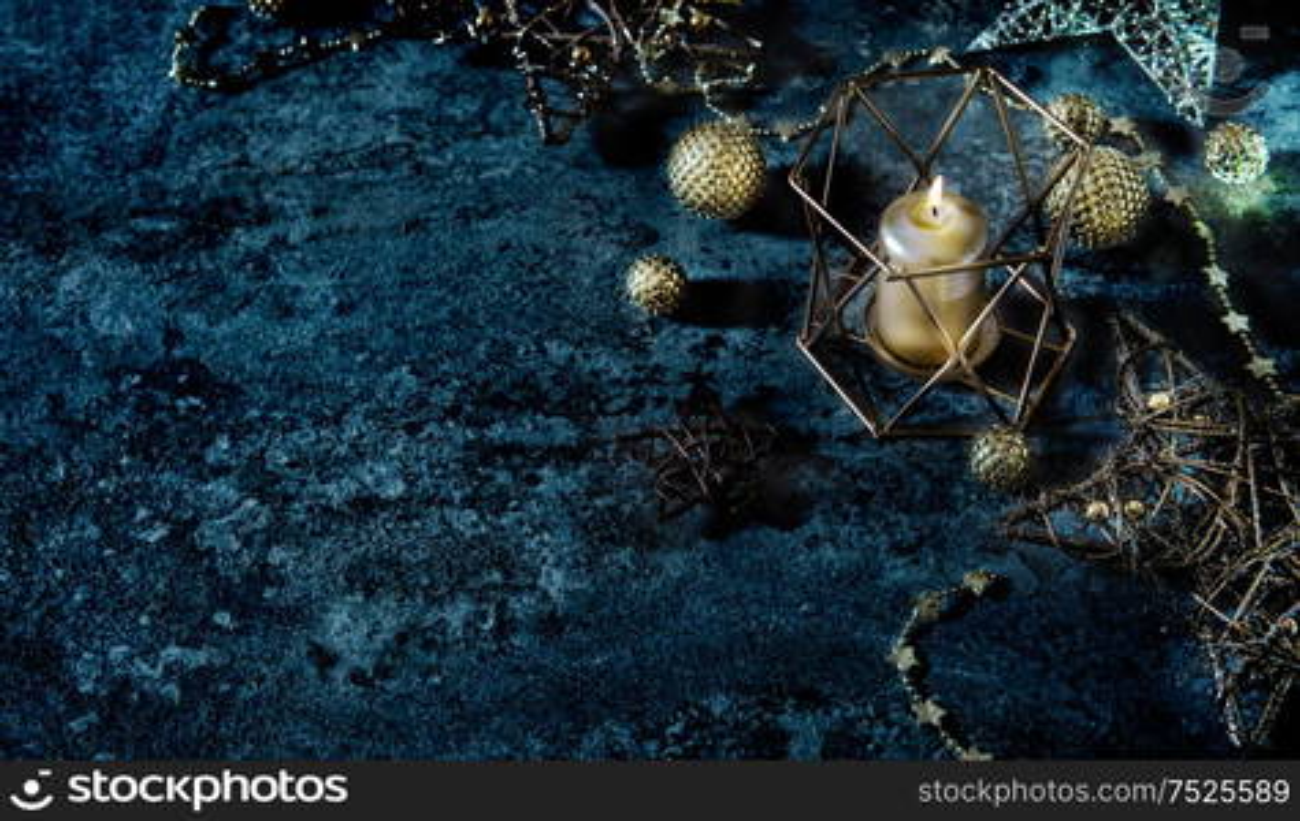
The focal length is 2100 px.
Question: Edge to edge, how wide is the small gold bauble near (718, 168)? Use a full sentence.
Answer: The small gold bauble near (718, 168) has a width of 41 millimetres.

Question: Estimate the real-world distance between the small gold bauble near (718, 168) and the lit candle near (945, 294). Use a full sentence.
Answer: The real-world distance between the small gold bauble near (718, 168) and the lit candle near (945, 294) is approximately 118 millimetres.

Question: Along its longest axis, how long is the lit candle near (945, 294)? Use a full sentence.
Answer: From one end to the other, the lit candle near (945, 294) is roughly 73 millimetres.

